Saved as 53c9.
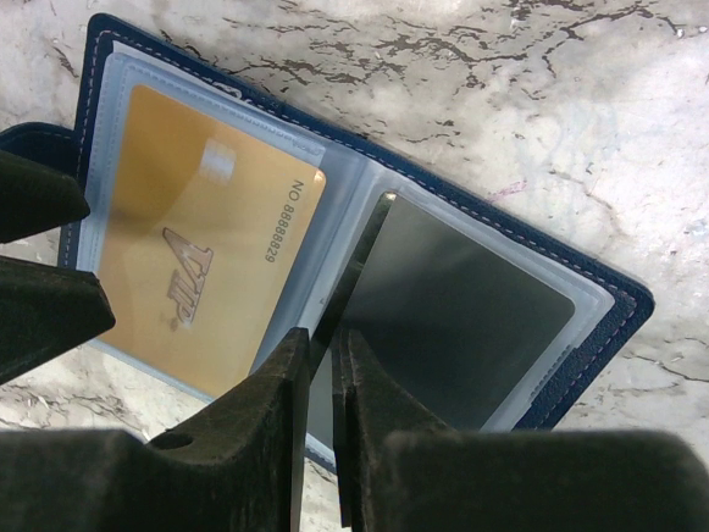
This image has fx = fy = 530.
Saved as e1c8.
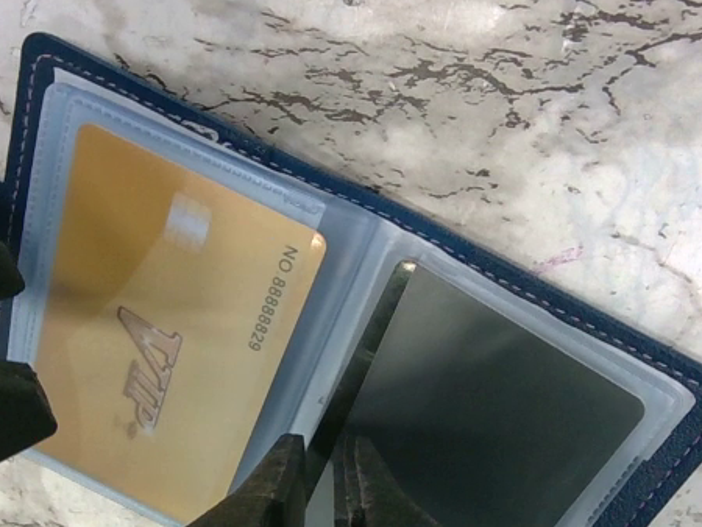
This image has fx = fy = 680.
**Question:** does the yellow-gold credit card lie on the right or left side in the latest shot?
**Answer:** left

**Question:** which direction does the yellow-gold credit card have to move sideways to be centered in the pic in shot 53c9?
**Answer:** right

